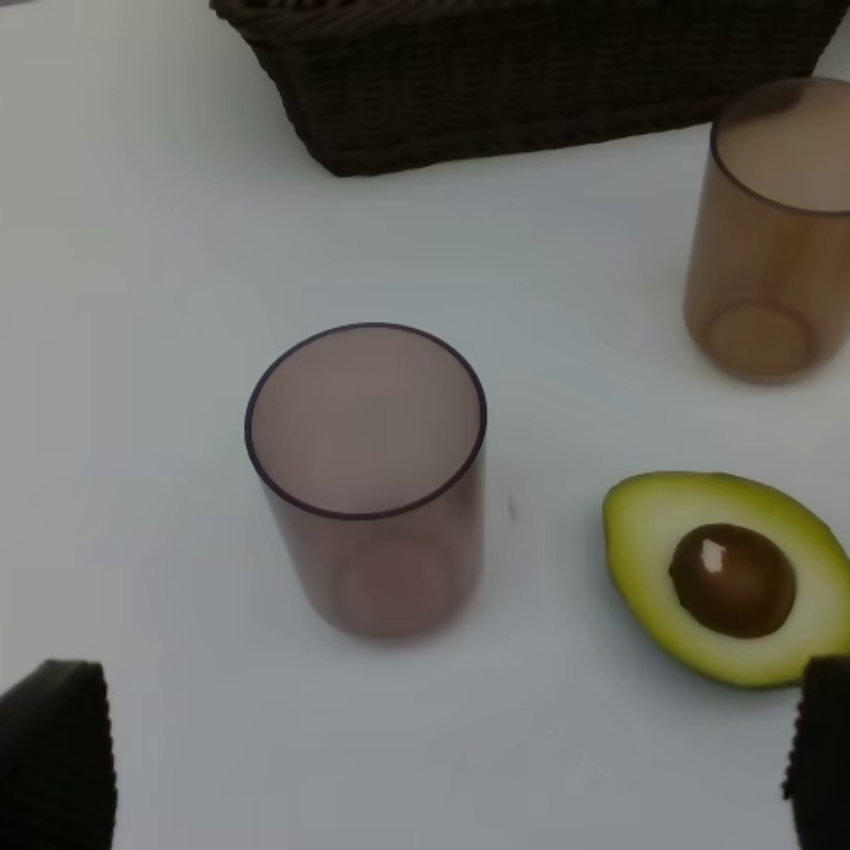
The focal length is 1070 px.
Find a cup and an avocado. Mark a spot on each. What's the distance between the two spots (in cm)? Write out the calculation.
Cup: at (365, 420), depth ≈ 37.2 cm
Avocado: at (735, 576), depth ≈ 34.0 cm
Difference across the image ≈ 12.7 cm
Depth difference = 37.2 - 34.0 = 3.2 cm
Straight-line distance = sqrt(difference across the image^2 + depth difference^2) = sqrt(12.7^2 + 3.2^2) = 13.1 cm
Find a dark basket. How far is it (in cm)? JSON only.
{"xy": [392, 84], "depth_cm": 46.9}
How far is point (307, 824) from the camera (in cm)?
34.9
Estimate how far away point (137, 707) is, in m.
0.38
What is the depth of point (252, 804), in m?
0.35
